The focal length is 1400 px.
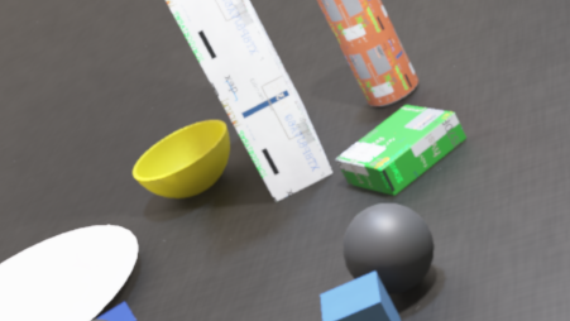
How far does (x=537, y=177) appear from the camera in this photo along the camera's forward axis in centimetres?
108.9

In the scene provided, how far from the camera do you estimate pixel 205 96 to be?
161.2cm

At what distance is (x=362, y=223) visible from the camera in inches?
39.75

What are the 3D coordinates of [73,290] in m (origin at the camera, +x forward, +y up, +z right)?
(1.301, -0.121, -0.197)

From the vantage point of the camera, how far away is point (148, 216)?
4.534 feet

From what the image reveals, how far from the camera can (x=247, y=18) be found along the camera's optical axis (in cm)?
120.6

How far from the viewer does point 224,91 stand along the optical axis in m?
1.23

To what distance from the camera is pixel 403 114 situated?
4.064 feet

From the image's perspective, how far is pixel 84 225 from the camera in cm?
144.1

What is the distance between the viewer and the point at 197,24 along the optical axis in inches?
47.35
